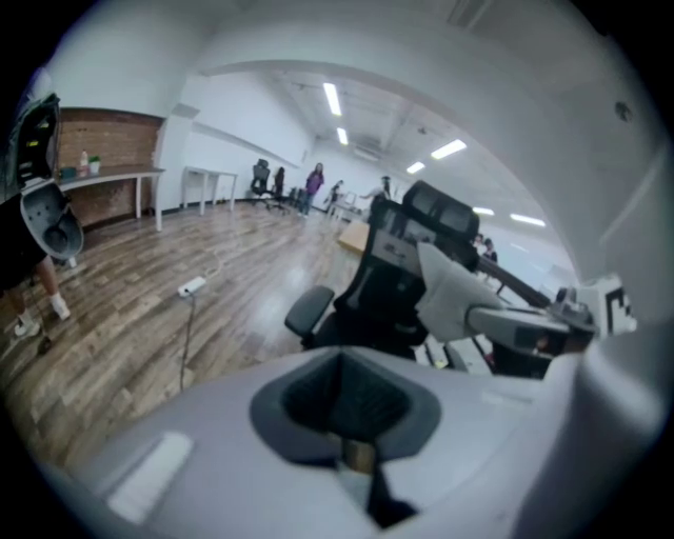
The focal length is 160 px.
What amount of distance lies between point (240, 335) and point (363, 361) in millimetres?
1063

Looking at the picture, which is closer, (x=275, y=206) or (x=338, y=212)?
(x=275, y=206)

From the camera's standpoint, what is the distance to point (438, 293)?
159 millimetres

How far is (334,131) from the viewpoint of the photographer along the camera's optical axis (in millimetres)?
4381

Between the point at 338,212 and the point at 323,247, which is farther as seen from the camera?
the point at 338,212

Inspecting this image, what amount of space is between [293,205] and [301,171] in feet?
6.549

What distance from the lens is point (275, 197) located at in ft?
11.691

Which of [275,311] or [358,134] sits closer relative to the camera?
[275,311]

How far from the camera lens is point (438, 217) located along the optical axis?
582 mm

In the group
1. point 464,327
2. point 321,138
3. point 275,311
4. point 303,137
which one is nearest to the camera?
point 464,327

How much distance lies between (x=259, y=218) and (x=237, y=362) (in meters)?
2.869

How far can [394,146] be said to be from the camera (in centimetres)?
434.8

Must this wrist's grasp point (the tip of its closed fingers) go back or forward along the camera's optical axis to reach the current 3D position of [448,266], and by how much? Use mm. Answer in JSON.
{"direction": "forward", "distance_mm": 48}

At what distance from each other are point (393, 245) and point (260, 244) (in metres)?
1.873

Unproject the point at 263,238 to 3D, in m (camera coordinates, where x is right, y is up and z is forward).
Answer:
(-1.097, 0.483, 2.188)

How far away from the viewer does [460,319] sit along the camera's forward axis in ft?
0.471

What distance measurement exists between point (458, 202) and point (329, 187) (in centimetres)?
595.6

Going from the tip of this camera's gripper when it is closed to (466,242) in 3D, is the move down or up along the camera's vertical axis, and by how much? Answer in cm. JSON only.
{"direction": "up", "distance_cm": 17.6}

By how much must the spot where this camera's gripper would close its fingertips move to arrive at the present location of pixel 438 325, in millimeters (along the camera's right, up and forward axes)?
(110, -11, 52)

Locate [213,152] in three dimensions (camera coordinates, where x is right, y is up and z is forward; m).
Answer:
(-2.208, 2.113, 1.958)

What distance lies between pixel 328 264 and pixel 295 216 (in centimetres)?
253.3

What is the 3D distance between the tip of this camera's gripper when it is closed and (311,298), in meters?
0.376

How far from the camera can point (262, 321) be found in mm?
1027

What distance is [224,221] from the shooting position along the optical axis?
218.2cm

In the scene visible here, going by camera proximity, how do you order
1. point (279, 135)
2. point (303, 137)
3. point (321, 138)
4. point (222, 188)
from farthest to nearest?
point (321, 138) > point (303, 137) > point (279, 135) > point (222, 188)

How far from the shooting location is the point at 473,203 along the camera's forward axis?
15.201ft

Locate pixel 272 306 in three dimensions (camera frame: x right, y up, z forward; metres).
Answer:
(-0.521, -0.286, 1.183)
